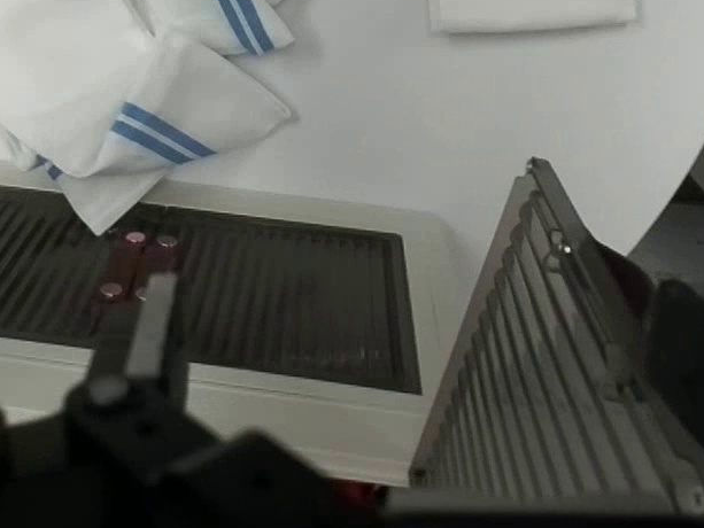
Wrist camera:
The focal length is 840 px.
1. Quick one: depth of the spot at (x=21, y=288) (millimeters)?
568mm
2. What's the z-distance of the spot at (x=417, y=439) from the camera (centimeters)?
49.2cm
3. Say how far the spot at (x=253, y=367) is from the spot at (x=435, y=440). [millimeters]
136mm
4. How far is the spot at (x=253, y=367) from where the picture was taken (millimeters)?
529mm
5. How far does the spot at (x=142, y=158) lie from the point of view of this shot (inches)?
24.7in
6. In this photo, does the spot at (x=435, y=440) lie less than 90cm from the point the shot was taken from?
Yes
